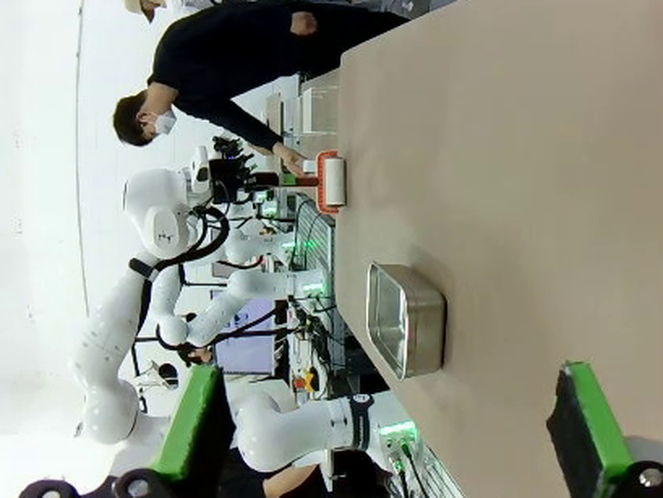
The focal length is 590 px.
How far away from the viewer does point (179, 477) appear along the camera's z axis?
103 mm

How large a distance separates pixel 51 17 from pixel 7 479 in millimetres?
3913

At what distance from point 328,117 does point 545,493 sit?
170.8 cm

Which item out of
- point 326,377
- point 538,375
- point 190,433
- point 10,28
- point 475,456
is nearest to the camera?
point 190,433

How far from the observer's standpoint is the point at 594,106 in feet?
1.356

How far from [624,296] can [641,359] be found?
0.048 metres

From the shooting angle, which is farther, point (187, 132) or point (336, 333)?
point (187, 132)

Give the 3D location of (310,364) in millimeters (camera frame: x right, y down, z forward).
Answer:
(-100, 514, 2599)

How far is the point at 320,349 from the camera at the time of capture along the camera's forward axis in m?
2.503

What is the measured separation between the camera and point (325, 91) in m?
2.064

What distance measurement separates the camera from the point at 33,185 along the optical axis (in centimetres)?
460.3

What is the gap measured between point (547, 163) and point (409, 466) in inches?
36.91

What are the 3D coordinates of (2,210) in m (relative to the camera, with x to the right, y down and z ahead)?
(-2.882, -0.304, 4.569)

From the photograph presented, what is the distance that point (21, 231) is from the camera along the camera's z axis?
4656 millimetres

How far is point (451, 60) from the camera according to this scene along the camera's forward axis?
2.230 feet

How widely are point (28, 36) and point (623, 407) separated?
17.084 ft

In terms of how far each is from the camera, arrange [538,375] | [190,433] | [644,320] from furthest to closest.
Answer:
[538,375] → [644,320] → [190,433]

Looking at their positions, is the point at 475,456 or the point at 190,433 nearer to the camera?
the point at 190,433

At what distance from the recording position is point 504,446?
577 millimetres

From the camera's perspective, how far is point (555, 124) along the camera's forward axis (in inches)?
18.44

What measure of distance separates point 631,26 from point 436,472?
1.018 metres

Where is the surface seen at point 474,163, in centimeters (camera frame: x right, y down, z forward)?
(15.7, -9.5, 63.0)
